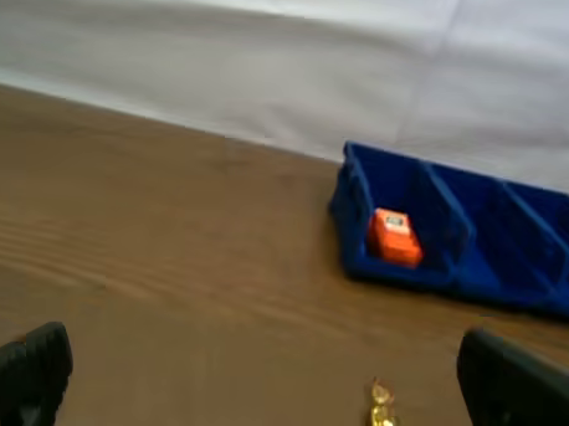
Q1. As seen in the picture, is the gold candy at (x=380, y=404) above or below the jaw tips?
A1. below

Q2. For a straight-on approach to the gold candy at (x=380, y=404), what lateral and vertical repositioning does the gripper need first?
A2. right by 83 mm, down by 187 mm

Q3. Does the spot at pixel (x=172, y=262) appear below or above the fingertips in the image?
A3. above

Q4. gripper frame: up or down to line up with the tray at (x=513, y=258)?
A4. down

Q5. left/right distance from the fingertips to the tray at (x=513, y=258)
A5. right by 256 mm

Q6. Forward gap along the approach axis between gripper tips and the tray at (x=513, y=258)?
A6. 302 mm

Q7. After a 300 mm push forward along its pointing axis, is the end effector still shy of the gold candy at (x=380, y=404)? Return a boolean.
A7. false

